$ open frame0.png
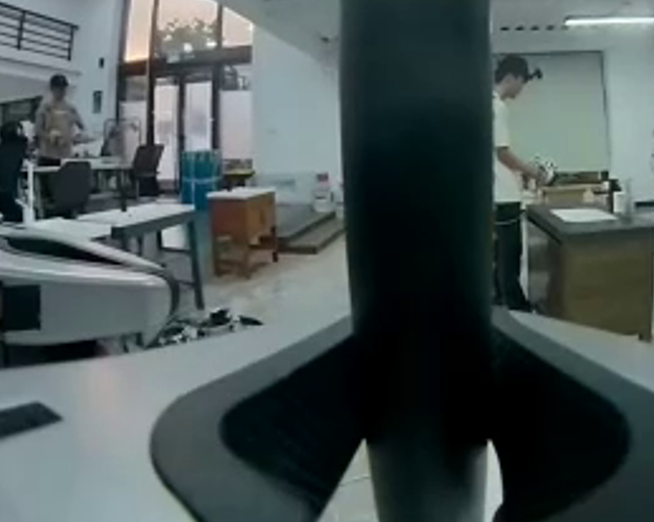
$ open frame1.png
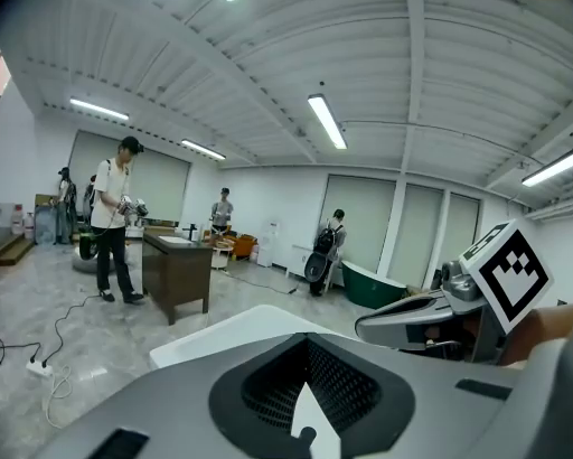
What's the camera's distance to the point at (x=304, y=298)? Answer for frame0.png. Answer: Roughly 3.24 meters.
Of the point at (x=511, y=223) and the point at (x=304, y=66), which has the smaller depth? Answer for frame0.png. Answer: Pretty sure it's the point at (x=511, y=223).
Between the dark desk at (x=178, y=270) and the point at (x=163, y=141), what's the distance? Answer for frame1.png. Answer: 4.67 meters
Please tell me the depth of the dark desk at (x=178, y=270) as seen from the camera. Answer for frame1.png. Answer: Its depth is about 1.36 meters.
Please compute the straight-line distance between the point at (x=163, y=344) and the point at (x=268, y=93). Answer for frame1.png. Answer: I'd say 3.14 meters.
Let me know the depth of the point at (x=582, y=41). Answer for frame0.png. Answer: 3.81 meters, roughly.
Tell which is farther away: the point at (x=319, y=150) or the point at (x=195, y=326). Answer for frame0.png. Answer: I think the point at (x=319, y=150).
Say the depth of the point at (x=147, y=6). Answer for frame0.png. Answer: Roughly 6.43 meters from the viewpoint.
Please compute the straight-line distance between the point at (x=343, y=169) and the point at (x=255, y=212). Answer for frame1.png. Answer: Straight line: 2.58 meters.
